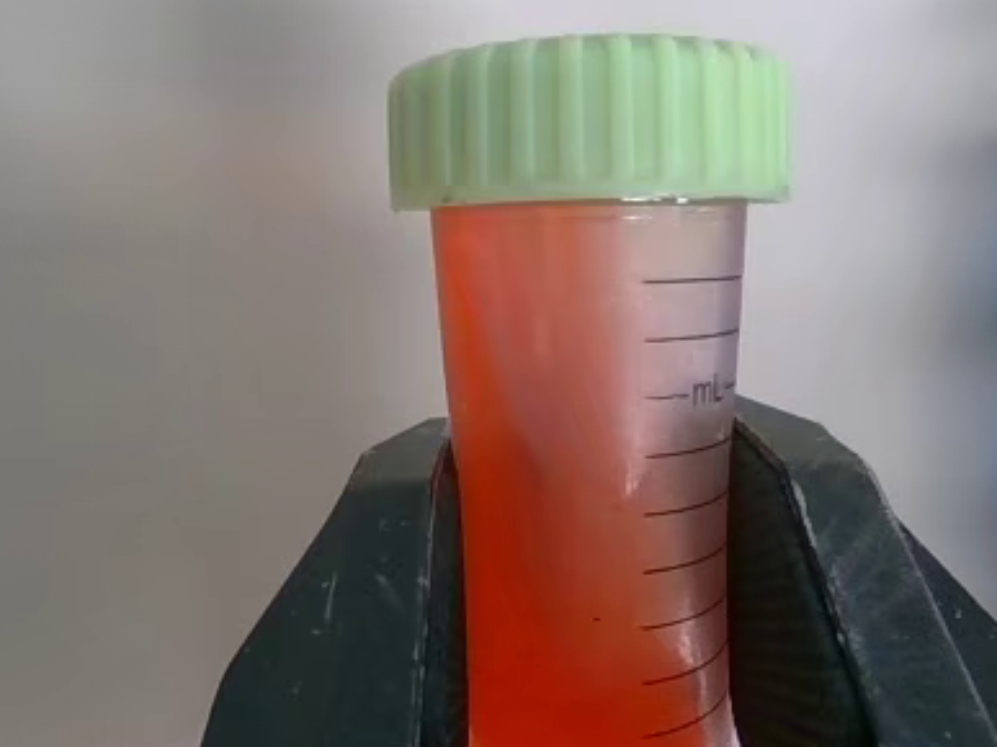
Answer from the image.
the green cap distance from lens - 3 inches
